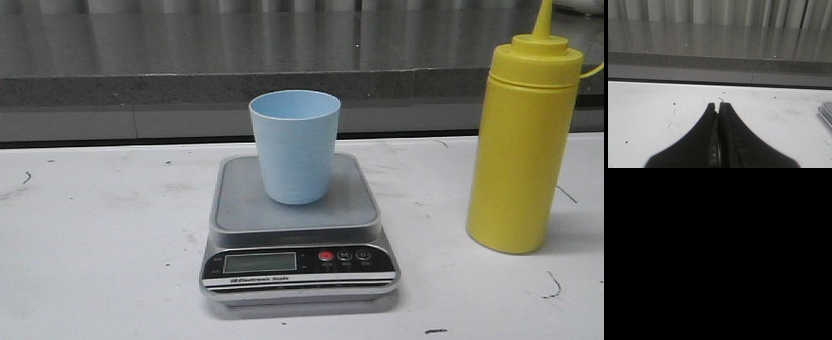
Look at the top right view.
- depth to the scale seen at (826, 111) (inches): 15
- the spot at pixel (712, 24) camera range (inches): 43
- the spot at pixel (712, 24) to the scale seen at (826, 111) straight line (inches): 34
